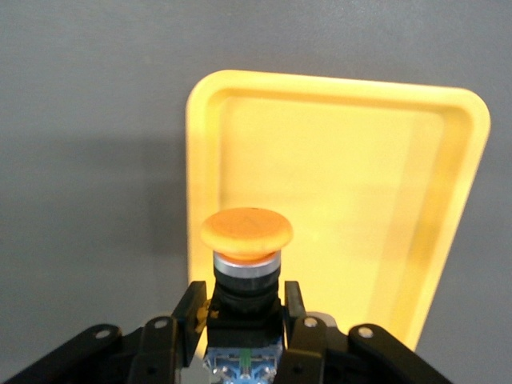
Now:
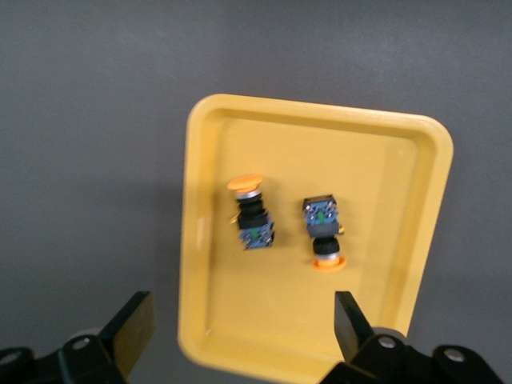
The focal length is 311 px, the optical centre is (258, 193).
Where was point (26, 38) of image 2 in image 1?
out of view
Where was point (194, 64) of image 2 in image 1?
[184, 29]
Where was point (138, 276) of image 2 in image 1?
[136, 280]
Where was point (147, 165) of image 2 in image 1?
[134, 157]
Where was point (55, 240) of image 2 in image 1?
[27, 251]
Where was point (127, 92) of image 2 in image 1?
[98, 67]
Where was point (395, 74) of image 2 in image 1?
[427, 39]
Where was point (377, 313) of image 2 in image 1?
[394, 290]
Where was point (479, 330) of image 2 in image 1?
[489, 295]
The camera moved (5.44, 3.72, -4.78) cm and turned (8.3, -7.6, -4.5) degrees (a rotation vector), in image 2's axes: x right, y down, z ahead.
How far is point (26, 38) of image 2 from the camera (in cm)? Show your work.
Same point in image 1: out of view, so can't triangulate
Estimated depth: about 37.4 cm
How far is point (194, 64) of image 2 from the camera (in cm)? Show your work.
Same point in image 1: (184, 29)
Lens distortion: small
Corrected for the turn = (184, 29) rotated by (-8.3, 7.6, 4.5) degrees = (240, 82)
Shift in x = 240 - 194 = 46 px
Pixels from centre = 240 - 258 = -18 px
Depth = (focal length * move right - pixels from centre * move ahead) / shift = (311 * 5.44 - (-18) * (-4.78)) / 46 = (1691.84 - 86.04) / 46 = 1605.8 / 46 = 34.9 cm
